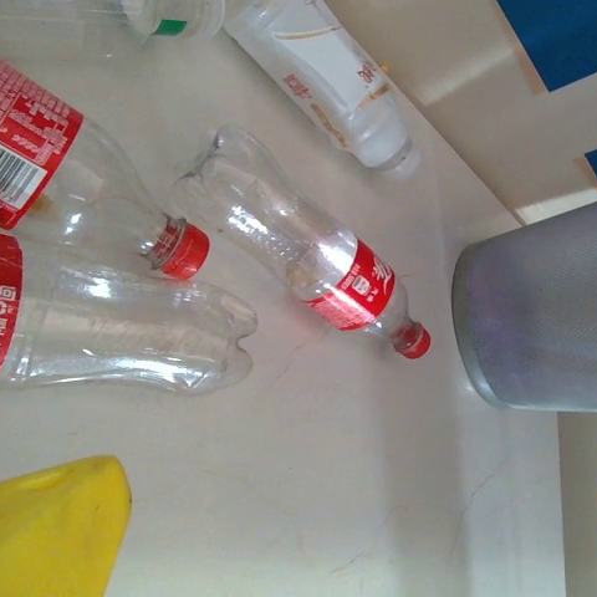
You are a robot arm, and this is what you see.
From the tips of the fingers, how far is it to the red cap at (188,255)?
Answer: around 195 millimeters
